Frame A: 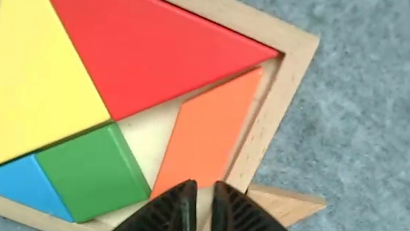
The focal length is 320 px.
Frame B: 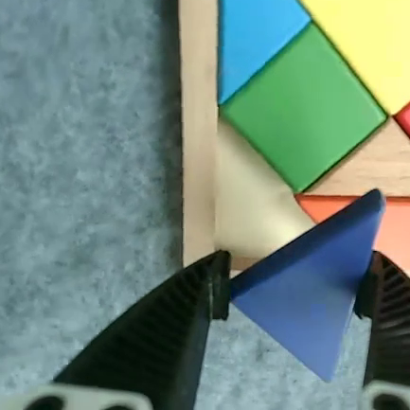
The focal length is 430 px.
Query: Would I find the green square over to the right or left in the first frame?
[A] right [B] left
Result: B
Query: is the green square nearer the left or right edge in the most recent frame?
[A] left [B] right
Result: B
